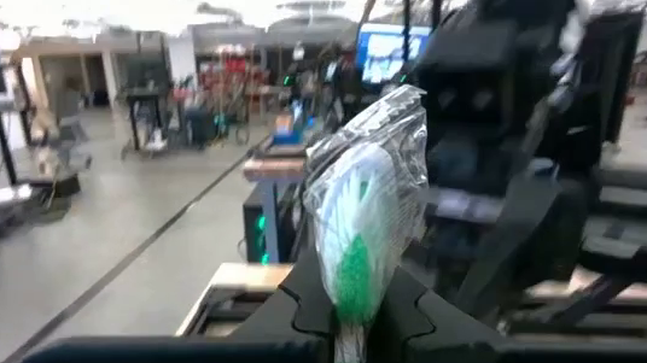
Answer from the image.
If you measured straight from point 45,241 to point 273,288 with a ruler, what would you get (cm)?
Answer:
They're about 330.6cm apart.
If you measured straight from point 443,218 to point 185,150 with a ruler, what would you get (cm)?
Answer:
They're about 620.5cm apart.
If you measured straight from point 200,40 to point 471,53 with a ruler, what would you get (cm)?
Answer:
They're about 579.8cm apart.
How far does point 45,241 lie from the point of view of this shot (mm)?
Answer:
Maybe 3091mm.
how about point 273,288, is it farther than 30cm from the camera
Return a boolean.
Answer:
True
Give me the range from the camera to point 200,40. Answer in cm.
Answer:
I'd estimate 538.6cm.
